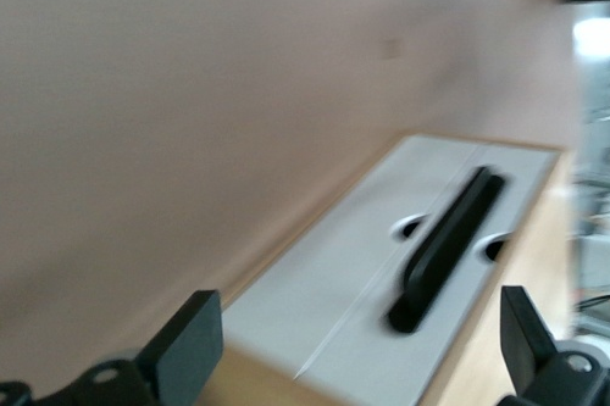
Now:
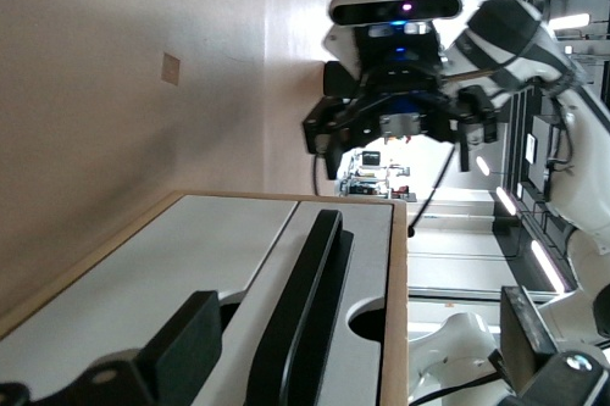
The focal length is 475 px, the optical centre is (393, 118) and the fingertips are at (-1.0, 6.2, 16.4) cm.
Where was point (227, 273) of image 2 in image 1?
[417, 201]
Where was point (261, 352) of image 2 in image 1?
[412, 259]
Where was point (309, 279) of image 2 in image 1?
[452, 218]
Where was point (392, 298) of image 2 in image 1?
[517, 234]
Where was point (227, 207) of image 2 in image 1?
[431, 148]
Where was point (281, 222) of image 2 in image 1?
[461, 163]
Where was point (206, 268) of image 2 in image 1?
[407, 195]
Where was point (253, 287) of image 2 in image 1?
[428, 212]
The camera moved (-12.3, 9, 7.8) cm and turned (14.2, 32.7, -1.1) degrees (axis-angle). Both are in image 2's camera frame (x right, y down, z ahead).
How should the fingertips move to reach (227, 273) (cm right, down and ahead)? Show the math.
In image 1: (417, 201)
Lens distortion: small
Without the rotation = (417, 201) rotated by (-14.2, -32.7, 1.1) degrees = (104, 357)
Parallax in x = 104 - 227 = -123 px
Pixels from centre = 104 - 393 = -289 px
Depth = (focal length * move right - pixels from centre * move ahead) / parallax = (475 * (-12.3) - (-289) * 7.8) / (-123) = (-5842.5 - (-2254.2)) / (-123) = -3588.3 / (-123) = 29.2 cm
Right of the camera = (x - centre x) * depth / focal length = (227 - 393) * 29.2 / 475 = -10.2 cm
Down from the camera = (y - centre y) * depth / focal length = (273 - 118) * 29.2 / 475 = 9.5 cm
From the fingertips = (right, down, depth) - fingertips = (-10.2, 9.5, 29.2) - (-1.0, 6.2, 16.4) = (-9.2, 3.3, 12.8) cm
Would the fingertips close on that exact spot? no
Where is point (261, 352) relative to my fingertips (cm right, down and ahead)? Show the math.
In image 1: (412, 259)
Lens distortion: small
Without the rotation = (412, 259) rotated by (-14.2, -32.7, 1.1) degrees = (89, 440)
Parallax in x = 89 - 261 = -172 px
Pixels from centre = 89 - 393 = -304 px
Depth = (focal length * move right - pixels from centre * move ahead) / parallax = (475 * (-12.3) - (-304) * 7.8) / (-172) = (-5842.5 - (-2371.2)) / (-172) = -3471.3 / (-172) = 20.2 cm
Right of the camera ~ -5.7 cm
Down from the camera ~ 10.1 cm
From the fingertips = (right, down, depth) - fingertips = (-5.7, 10.1, 20.2) - (-1.0, 6.2, 16.4) = (-4.7, 3.9, 3.8) cm
Would the fingertips close on that exact spot? no
